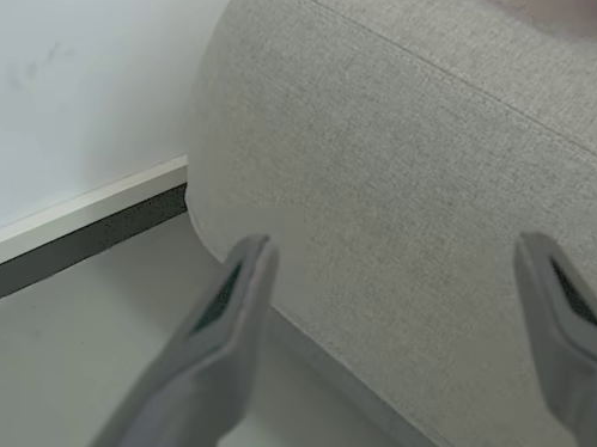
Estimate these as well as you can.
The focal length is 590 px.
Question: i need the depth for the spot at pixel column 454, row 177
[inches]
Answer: 11.7 inches.

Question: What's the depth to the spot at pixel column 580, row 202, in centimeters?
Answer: Looks like 26.5 centimeters.

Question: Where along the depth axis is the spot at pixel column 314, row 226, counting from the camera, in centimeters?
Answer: 37.2 centimeters, roughly.

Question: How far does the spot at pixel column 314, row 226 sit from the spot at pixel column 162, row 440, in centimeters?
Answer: Around 30.2 centimeters.

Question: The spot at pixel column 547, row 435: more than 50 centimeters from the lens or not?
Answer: No.

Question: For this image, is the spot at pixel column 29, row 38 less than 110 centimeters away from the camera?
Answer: Yes.

